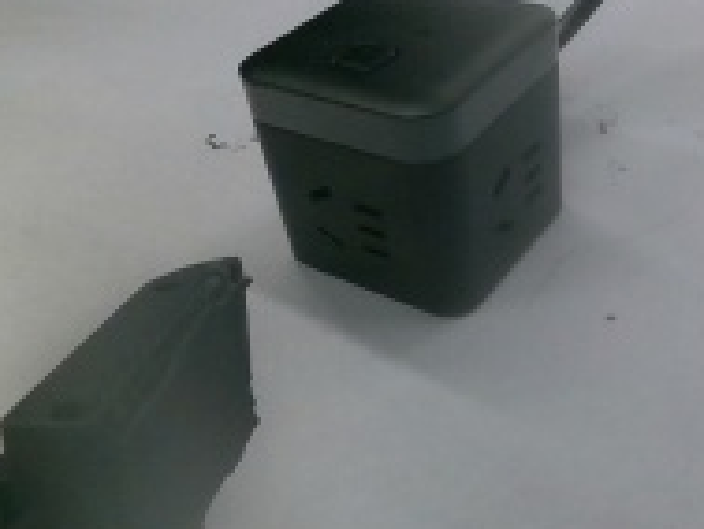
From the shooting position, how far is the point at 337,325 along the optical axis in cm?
20.3

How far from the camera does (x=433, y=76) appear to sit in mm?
172

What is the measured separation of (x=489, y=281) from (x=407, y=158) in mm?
45

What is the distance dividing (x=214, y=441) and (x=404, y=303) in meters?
0.12

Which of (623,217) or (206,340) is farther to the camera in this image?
(623,217)

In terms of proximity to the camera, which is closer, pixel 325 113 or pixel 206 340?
pixel 206 340

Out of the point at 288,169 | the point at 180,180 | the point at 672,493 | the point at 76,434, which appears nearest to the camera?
the point at 76,434

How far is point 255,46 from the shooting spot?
34.1cm

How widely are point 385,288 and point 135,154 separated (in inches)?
4.91

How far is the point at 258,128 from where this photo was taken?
0.20 meters

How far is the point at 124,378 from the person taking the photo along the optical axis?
2.90 inches

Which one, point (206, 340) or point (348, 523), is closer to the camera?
point (206, 340)

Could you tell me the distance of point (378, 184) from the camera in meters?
0.18

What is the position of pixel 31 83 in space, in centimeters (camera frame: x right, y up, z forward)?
(-12.8, 7.3, 34.8)

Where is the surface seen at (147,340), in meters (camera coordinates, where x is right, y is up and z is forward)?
(-0.019, -0.007, 0.079)

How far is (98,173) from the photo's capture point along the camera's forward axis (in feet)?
0.93

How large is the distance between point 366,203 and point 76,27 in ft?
0.84

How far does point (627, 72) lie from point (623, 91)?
0.045 feet

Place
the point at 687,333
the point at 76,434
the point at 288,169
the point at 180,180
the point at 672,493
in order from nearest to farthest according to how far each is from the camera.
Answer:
the point at 76,434
the point at 672,493
the point at 687,333
the point at 288,169
the point at 180,180

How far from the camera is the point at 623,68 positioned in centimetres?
27.3

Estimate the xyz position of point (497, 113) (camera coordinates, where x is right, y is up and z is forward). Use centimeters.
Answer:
(3.2, 3.3, 17.6)

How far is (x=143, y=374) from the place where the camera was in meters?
0.07

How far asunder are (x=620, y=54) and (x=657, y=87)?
0.03 meters
